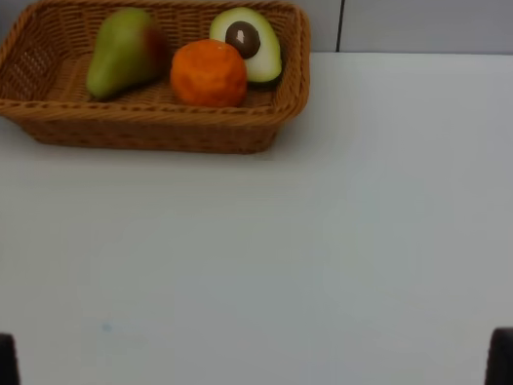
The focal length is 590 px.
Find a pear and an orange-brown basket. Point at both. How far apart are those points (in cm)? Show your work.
Pear: at (132, 51), depth ~ 56.8 cm
Orange-brown basket: at (32, 83), depth ~ 59.4 cm
Difference across the image ~ 10.7 cm
Depth difference = 59.4 - 56.8 = 2.6 cm
Straight-line distance = sqrt(difference across the image**2 + depth difference**2) = sqrt(10.7**2 + 2.6**2) = 11.0 cm
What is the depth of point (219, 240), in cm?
49.0
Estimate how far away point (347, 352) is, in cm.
41.6
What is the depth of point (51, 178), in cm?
54.7
